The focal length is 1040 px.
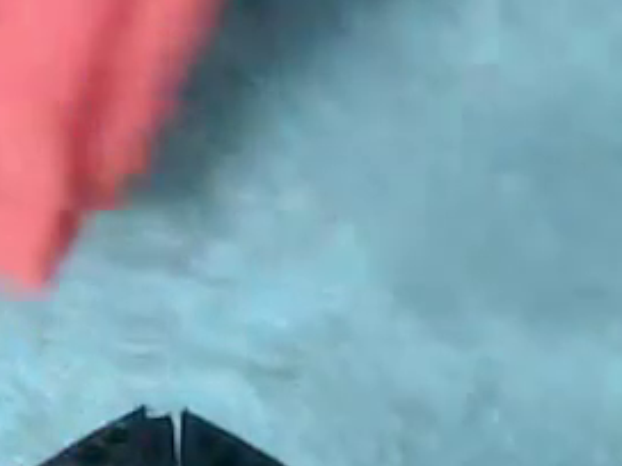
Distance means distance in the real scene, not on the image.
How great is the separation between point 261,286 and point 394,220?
23 mm

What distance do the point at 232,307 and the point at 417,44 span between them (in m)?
0.049

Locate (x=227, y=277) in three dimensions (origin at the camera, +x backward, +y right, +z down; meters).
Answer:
(-0.141, -0.011, 0.006)

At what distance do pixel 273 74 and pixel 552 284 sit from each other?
0.138ft

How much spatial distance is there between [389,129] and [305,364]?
0.042 metres

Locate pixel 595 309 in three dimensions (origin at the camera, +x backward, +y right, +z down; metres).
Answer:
(-0.129, 0.034, 0.009)

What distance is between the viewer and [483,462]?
0.496ft

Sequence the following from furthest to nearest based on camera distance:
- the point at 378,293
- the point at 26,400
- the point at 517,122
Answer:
the point at 26,400 > the point at 378,293 > the point at 517,122

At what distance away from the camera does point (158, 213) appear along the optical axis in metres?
0.137

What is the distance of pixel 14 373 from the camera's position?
16.6cm

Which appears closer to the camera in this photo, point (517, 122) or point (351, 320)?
point (517, 122)

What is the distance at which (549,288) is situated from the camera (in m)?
0.128

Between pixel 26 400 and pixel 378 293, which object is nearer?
pixel 378 293

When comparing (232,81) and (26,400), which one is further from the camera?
(26,400)

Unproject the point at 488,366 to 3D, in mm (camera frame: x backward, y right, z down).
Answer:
(-139, 23, 18)

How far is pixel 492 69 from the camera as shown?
0.112m

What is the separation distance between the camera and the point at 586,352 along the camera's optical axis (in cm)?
13.3

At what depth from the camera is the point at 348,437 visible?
0.155m

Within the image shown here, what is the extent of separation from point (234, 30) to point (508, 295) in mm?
47

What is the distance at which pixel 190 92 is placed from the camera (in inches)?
4.86

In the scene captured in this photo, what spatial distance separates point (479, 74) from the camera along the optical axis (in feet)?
0.370

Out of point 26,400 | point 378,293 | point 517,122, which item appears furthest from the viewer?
point 26,400
